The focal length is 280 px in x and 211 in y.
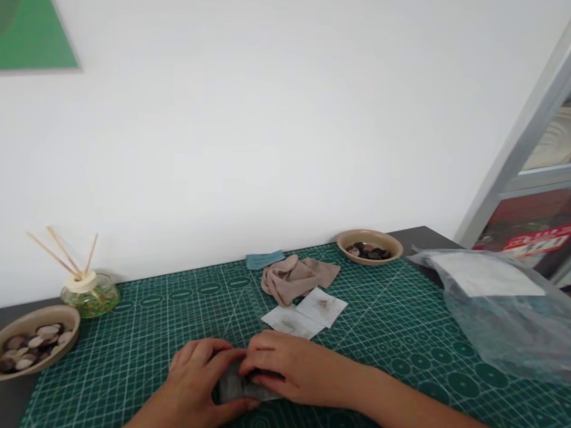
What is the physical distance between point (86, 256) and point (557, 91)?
845mm

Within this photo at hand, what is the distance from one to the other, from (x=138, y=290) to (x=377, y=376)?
386 millimetres

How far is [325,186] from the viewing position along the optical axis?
1.370m

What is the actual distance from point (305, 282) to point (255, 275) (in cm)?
9.9

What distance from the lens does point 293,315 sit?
435 mm

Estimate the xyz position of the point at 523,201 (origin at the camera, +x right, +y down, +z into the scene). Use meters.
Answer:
(1.077, -0.082, 1.401)

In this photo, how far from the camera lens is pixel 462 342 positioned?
40.9 centimetres

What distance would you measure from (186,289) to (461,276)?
0.446 meters

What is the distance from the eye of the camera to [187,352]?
0.339 m

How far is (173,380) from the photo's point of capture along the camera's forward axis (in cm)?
31.1

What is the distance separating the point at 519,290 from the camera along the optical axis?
0.459 meters

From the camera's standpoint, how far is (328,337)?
0.406 metres

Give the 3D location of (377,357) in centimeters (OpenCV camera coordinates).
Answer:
(11.3, 23.9, 38.5)

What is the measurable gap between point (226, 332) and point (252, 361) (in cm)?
9.8

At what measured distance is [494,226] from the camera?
1633 millimetres

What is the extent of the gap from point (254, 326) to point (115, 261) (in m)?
0.264

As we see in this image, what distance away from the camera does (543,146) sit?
71.0 cm

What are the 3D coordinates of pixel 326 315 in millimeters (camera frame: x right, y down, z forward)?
(58, 199, 438)
